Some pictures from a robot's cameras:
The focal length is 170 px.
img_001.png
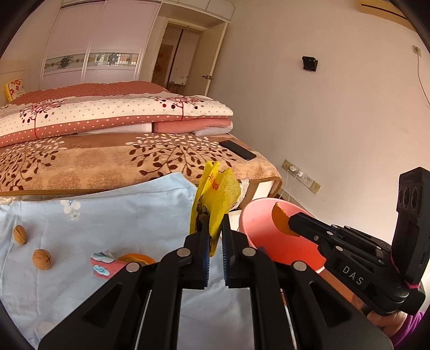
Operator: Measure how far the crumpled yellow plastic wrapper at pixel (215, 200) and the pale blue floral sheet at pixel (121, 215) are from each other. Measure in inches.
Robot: 9.1 inches.
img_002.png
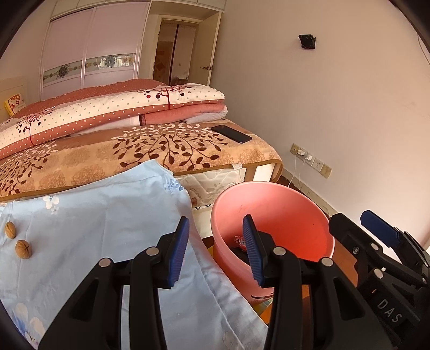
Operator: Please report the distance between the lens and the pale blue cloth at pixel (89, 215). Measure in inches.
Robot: 9.0 inches.
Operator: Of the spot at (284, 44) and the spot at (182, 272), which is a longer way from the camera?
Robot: The spot at (284, 44).
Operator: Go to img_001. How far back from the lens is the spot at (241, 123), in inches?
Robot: 74.8 inches.
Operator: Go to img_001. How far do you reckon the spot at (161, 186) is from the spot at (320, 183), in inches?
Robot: 49.2 inches.
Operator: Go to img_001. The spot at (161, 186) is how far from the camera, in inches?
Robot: 14.0 inches.
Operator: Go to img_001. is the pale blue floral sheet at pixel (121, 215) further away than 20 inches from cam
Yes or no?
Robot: No.
